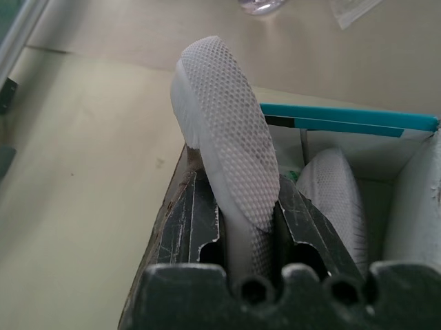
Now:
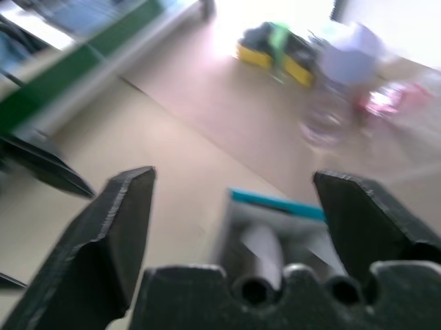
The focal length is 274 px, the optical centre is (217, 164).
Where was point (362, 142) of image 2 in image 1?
out of view
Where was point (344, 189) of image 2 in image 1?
on the gripper
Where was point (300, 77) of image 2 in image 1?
out of view
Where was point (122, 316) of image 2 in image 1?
on the gripper
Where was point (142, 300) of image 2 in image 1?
on the gripper
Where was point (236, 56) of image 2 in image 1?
out of view
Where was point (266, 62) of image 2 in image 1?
out of view
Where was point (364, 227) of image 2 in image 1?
on the gripper
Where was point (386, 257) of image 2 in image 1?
on the gripper
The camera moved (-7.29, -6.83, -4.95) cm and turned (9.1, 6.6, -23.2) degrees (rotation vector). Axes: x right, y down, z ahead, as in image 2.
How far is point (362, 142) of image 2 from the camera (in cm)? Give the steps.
Same point in image 1: out of view, so can't triangulate
Depth ≈ 35.8 cm
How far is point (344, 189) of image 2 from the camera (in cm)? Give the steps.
Same point in image 1: it moves with the camera, so can't triangulate
Depth ≈ 8.2 cm
